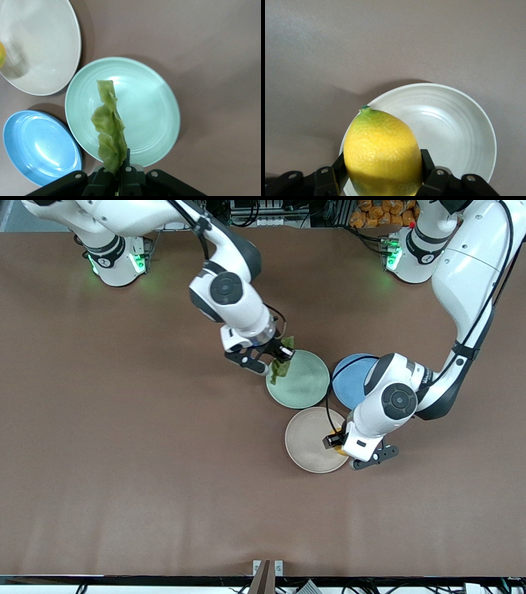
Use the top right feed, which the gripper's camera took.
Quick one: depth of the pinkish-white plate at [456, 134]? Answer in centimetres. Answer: 21.2 cm
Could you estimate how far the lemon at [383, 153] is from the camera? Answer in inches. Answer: 4.5 in
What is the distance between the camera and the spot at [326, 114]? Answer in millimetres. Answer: 195 mm
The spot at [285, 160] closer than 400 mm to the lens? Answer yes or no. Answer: yes
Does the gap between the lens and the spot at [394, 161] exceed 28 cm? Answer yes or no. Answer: no
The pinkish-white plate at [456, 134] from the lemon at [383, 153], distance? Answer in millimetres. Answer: 134 mm
